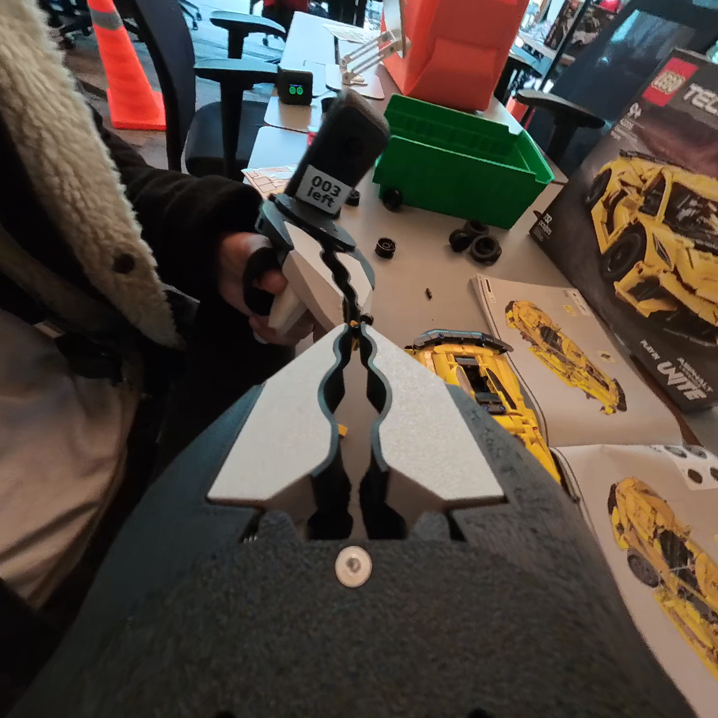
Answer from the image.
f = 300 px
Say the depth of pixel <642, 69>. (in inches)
33.2 in
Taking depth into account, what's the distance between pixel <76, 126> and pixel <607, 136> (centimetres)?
63.2 cm
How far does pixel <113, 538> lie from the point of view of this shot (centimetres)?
23.5 cm
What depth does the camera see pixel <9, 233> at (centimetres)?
17.4 cm
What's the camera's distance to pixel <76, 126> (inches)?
6.6 in
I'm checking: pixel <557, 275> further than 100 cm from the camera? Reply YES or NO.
NO
